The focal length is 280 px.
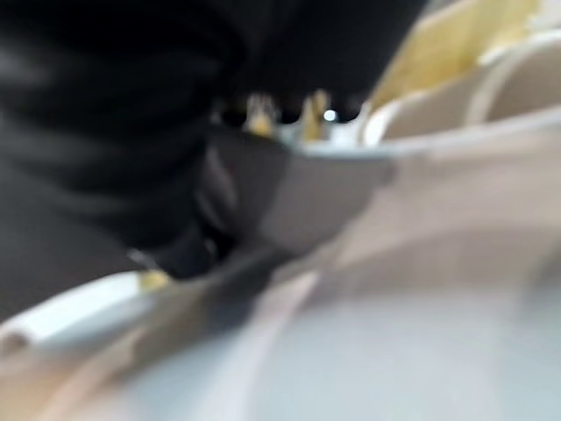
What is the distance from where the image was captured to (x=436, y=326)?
0.07m

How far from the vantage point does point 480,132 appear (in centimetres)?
10.3

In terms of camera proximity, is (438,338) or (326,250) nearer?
(438,338)

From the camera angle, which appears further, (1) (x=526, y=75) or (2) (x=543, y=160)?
(1) (x=526, y=75)

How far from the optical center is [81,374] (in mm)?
116

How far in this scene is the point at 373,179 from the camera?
109mm

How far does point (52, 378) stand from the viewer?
117 mm

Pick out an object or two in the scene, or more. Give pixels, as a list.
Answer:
- slipper [422,119]

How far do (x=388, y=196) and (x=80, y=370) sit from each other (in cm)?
14.7

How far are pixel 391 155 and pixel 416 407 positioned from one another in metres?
0.08

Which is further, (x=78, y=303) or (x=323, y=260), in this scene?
(x=78, y=303)

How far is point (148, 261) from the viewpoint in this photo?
0.279 ft

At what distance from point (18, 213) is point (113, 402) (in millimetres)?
75

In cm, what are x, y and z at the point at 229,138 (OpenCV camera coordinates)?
(-1.6, -3.5, 11.4)

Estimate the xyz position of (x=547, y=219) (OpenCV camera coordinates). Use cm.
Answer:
(8.6, -0.1, 8.5)

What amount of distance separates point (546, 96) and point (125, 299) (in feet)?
0.76

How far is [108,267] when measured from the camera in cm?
9.2

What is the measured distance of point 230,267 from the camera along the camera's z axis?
12.1 centimetres
